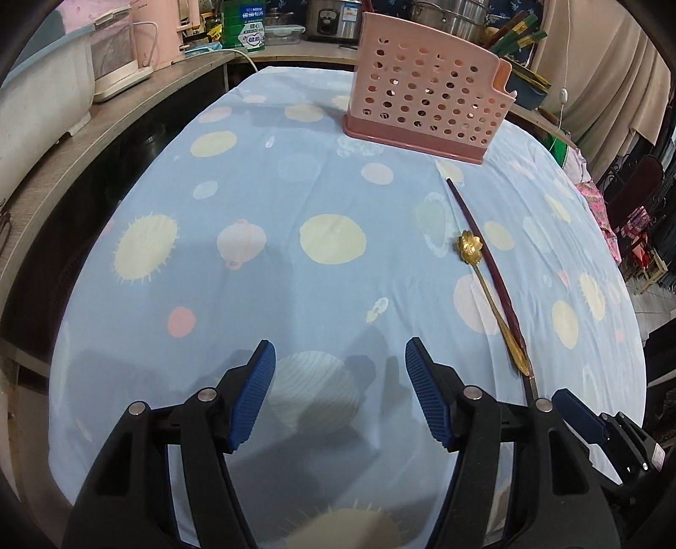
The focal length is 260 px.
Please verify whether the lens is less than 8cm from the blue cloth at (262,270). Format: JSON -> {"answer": false}
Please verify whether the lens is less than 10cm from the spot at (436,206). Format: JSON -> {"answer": false}
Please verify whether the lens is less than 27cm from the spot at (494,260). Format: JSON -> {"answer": true}
